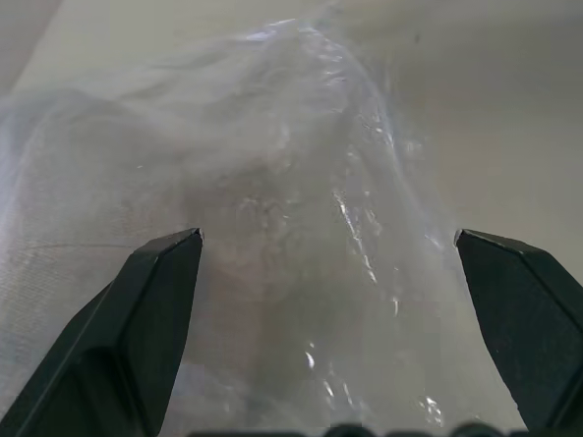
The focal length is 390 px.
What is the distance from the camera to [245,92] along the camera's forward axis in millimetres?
155

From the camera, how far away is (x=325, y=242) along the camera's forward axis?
0.410 feet

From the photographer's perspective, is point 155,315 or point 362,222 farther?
point 362,222

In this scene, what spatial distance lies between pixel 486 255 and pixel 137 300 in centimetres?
7.3

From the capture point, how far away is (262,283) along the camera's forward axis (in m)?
0.117

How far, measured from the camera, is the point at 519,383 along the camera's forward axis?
0.073m

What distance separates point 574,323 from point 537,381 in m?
0.015

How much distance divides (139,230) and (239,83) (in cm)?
7.6

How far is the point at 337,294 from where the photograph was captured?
11.6 centimetres

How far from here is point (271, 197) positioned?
0.430 feet

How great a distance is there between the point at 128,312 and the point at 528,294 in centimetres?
7.1

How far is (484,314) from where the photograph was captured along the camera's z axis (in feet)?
0.282

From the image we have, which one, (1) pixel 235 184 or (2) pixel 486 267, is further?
(1) pixel 235 184

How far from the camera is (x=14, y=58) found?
0.195m

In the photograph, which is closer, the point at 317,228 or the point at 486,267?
the point at 486,267

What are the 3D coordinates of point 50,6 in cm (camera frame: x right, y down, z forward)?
(-13.7, -12.1, 22.3)

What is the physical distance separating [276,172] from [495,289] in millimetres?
79

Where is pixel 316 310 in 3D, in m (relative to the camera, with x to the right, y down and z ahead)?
(0.007, 0.027, 0.113)

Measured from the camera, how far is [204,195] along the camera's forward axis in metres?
0.126

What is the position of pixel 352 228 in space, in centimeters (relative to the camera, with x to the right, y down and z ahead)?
(2.0, 0.3, 12.7)
